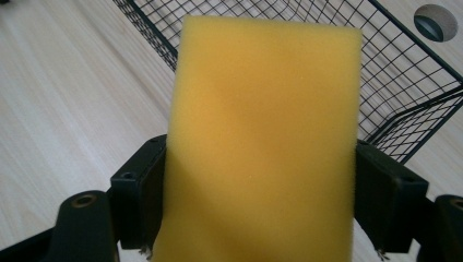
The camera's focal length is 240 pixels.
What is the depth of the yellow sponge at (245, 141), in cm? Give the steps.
Actual size ≈ 6.5 cm
Opposite edges: (168, 138), (354, 147)
Apparent size = √((354 − 168)² + (147 − 138)²) = 186 px
Depth = focal length × actual size / apparent size = 240 × 6.5 / 186 = 8.4 cm
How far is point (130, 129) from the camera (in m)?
0.229
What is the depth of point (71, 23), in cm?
25.5
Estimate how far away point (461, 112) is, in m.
0.240
